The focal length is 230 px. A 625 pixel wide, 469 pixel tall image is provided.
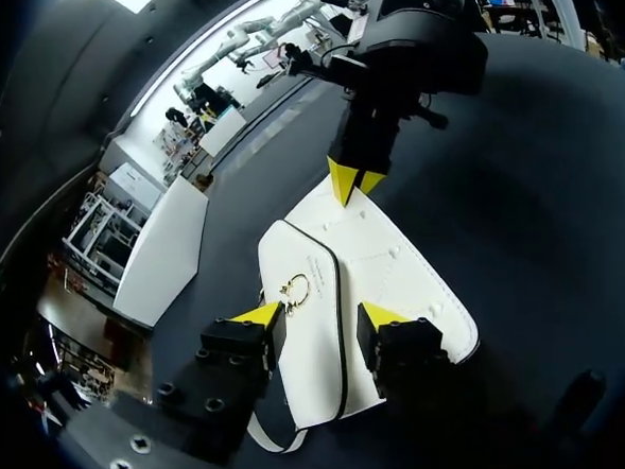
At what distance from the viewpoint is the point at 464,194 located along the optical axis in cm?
18.2

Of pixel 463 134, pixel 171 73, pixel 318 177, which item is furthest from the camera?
pixel 171 73

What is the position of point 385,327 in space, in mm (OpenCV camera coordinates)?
(30, 39, 84)

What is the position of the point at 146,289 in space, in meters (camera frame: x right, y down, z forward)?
(-0.412, 0.140, 0.436)

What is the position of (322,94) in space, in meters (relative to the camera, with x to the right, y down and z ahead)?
(0.029, -0.465, 0.648)

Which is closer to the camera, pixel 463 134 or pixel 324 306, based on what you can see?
pixel 324 306

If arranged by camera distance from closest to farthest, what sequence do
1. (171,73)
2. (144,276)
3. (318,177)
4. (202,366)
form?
(202,366) → (318,177) → (144,276) → (171,73)

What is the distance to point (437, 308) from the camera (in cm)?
9.9

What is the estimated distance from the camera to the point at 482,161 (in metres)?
0.18

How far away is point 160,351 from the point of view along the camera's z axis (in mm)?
405

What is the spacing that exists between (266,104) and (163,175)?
4.41 m

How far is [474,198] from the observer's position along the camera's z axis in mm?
172

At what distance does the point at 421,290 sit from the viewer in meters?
0.11

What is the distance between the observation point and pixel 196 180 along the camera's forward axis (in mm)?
4805

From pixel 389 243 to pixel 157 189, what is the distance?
5135 mm

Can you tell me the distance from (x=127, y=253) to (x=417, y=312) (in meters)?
3.71

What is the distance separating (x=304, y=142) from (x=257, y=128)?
699mm

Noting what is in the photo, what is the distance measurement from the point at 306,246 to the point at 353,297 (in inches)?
2.59

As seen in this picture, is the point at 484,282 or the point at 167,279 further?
the point at 167,279

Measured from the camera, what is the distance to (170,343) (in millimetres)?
390

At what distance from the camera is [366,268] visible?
0.488 ft

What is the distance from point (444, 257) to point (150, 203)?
4.69 meters

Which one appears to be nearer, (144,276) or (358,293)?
(358,293)
